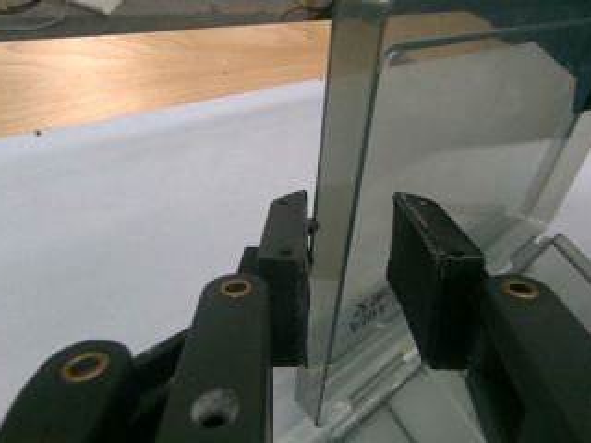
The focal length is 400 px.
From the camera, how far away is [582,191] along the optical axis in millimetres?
355

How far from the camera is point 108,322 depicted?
0.172m

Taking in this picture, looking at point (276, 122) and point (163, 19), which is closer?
point (276, 122)

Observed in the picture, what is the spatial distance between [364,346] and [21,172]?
180 mm

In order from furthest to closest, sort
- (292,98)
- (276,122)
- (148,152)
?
(292,98), (276,122), (148,152)

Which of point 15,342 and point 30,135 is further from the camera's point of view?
point 30,135

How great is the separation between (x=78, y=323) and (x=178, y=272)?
0.151 ft

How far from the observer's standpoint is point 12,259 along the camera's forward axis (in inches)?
6.84

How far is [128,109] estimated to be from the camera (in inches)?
10.61

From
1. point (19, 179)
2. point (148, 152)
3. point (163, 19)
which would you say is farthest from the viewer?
point (163, 19)

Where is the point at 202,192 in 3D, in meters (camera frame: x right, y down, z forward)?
(-0.051, -0.016, 0.224)

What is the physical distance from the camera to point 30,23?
123.9 cm

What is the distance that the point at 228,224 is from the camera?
0.716ft

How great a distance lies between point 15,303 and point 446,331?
0.169 metres

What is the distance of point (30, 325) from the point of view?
0.162 m

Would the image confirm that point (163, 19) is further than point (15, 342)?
Yes

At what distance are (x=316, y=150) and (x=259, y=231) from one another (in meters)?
0.082

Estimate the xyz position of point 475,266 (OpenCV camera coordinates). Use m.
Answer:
(0.032, 0.008, 0.069)

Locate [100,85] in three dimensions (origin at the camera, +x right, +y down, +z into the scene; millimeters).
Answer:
(-131, -91, 273)

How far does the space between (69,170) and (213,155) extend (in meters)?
0.075

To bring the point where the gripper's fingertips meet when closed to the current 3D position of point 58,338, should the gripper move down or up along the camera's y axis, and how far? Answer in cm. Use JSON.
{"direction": "down", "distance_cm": 4.5}

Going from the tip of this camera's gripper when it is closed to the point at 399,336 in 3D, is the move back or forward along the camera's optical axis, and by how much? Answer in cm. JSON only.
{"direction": "forward", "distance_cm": 5.5}

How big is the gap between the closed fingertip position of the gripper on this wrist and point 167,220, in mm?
125

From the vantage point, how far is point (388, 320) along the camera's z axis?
0.168 m

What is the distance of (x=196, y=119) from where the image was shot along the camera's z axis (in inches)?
9.98

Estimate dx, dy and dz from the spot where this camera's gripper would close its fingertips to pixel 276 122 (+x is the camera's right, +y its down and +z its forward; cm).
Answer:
(-2.7, -7.0, 16.4)

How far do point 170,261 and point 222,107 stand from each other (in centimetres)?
11.9
